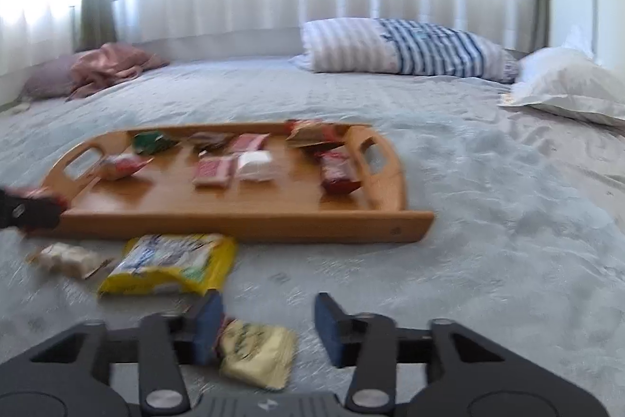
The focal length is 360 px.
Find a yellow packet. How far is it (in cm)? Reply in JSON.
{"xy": [195, 264], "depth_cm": 21.6}
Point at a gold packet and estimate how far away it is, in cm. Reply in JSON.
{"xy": [258, 354], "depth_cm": 16.2}
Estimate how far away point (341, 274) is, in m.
0.228
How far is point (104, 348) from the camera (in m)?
0.076
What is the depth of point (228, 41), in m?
1.593
